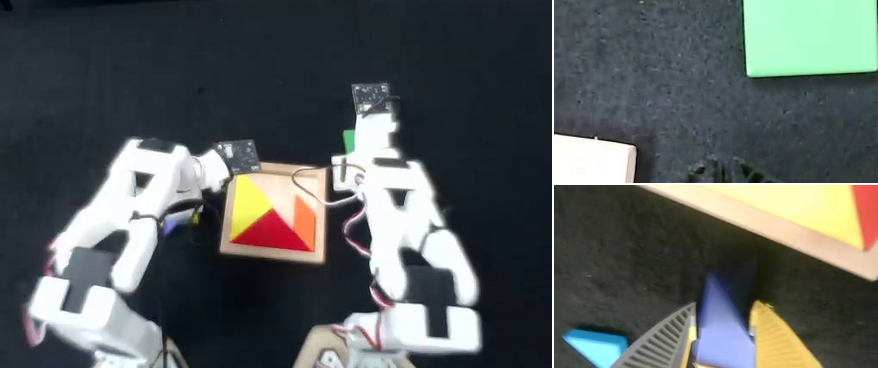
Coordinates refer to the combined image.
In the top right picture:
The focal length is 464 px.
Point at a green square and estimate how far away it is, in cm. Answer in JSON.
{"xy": [808, 6], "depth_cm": 12.5}
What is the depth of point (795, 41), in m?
0.126
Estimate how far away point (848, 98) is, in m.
0.135
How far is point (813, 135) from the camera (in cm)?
13.5
